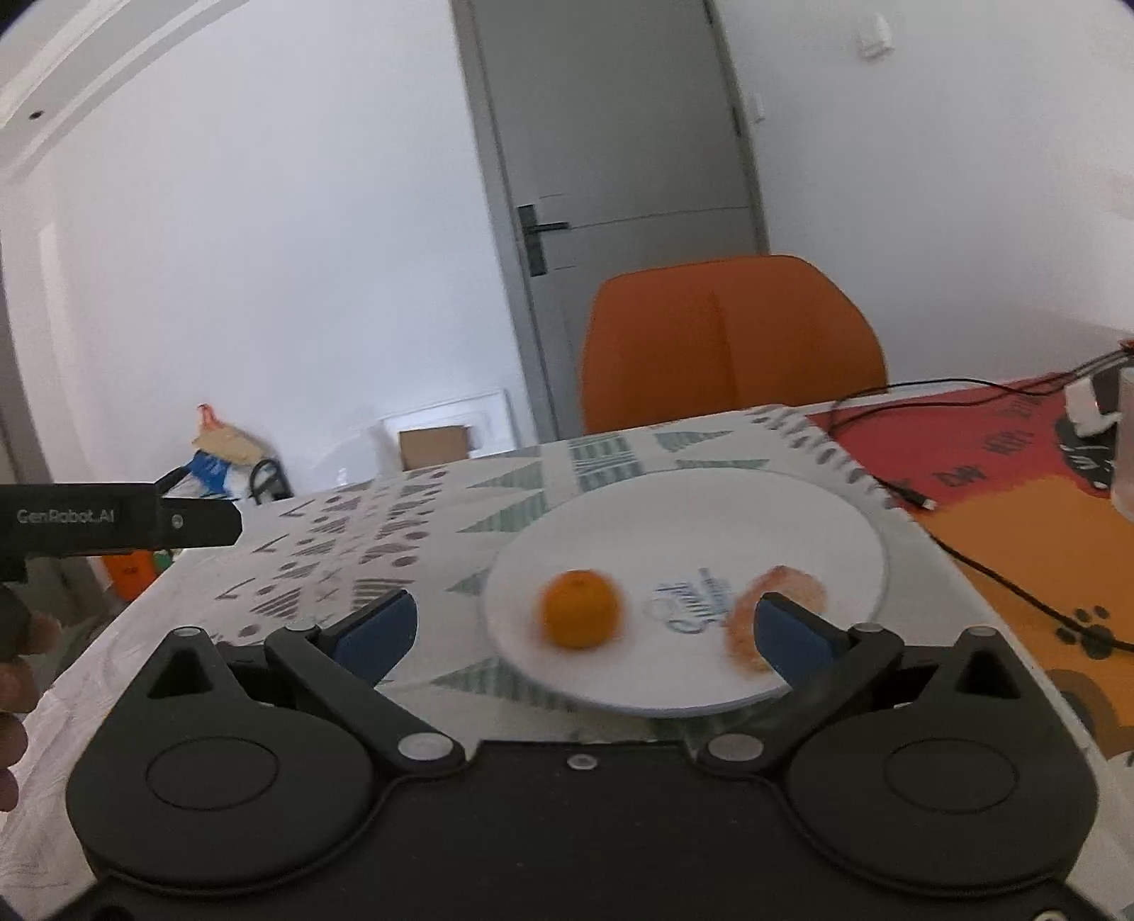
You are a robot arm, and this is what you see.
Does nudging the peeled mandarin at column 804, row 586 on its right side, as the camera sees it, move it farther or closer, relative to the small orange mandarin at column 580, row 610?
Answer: closer
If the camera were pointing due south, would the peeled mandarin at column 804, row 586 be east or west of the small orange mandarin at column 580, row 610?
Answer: west
